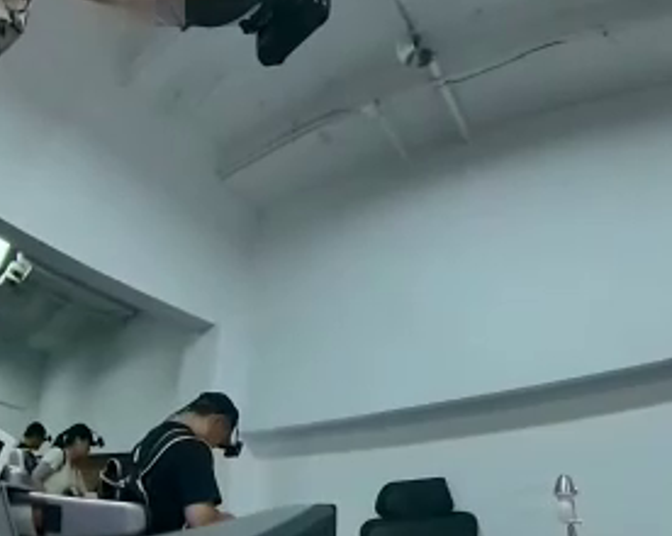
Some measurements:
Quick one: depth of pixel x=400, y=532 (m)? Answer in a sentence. In camera coordinates, pixel x=400, y=532 has a depth of 1.334 meters.
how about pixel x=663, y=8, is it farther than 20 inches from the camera yes
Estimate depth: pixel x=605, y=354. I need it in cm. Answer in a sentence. From the lens, pixel x=605, y=354 is about 109.8 centimeters away.
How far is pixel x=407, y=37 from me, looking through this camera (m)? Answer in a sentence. The distance from the camera to pixel x=407, y=37 is 1.666 meters.
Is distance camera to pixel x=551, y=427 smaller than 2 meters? yes
